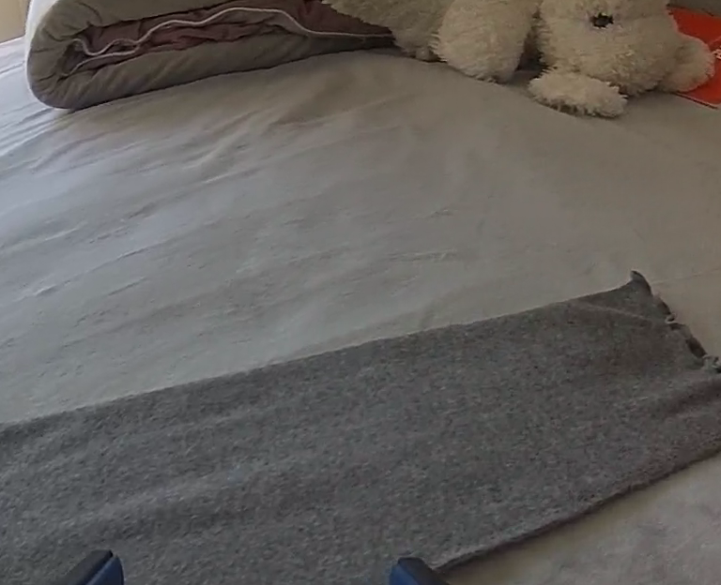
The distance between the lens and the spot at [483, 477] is 213 mm.
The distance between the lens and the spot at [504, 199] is 375 mm.
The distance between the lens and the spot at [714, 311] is 283 mm.
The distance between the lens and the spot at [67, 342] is 302 mm.
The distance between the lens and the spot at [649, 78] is 486 mm.
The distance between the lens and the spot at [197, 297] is 324 mm.
